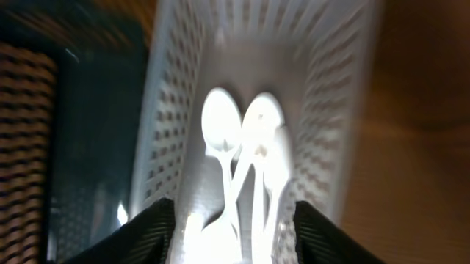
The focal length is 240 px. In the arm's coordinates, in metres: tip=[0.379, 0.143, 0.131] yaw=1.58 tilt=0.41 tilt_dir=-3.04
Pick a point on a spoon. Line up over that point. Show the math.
Spoon: pixel (221, 119)
Where the gripper would land: (239, 165)
Error right in the picture ~ -0.017 m
Error up in the picture ~ 0.041 m
Picture right, in the arm's axes = (cos(yaw), sin(yaw)) = (cos(1.58), sin(1.58)) = (-0.009, 1.000)
Picture up, in the arm's axes = (-sin(yaw), cos(yaw)) = (-1.000, -0.009)
Move = error right * picture right + error up * picture up = -0.017 * (-0.009, 1.000) + 0.041 * (-1.000, -0.009) = (-0.041, -0.017) m
New position = tip + move = (0.379, 0.143) + (-0.041, -0.017) = (0.338, 0.126) m
Length of the move = sqrt((-0.041)**2 + (-0.017)**2) = 0.044 m
Lined up to begin with (within 0.02 m)? 0.044 >= 0.02, so no
